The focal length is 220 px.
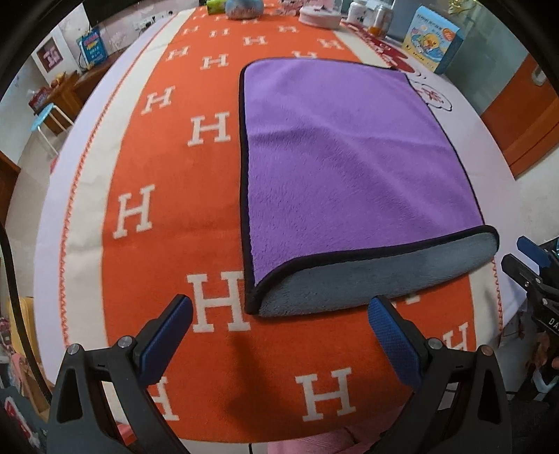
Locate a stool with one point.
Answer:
(45, 118)

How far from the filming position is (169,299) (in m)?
0.151

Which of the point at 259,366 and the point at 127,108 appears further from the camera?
the point at 127,108

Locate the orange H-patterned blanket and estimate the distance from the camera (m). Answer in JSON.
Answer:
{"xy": [167, 195], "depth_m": 0.177}

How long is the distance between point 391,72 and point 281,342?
43.2 centimetres

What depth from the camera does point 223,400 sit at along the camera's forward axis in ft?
0.425

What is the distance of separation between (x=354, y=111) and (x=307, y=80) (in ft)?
0.251

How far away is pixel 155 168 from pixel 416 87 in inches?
17.66

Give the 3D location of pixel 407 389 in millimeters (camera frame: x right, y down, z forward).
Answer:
(119, 142, 133)

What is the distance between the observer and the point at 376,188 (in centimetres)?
18.2

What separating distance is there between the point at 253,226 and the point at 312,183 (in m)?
0.063

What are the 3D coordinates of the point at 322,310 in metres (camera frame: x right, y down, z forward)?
(0.032, 0.054, 0.146)

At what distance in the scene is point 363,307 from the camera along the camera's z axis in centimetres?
15.7

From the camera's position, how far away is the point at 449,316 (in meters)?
0.154

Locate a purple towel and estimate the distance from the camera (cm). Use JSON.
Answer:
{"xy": [349, 157], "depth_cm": 18.9}

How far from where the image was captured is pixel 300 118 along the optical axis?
0.200 meters

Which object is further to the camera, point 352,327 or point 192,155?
point 192,155

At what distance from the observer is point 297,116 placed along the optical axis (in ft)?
0.657

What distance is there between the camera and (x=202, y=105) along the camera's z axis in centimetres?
21.4
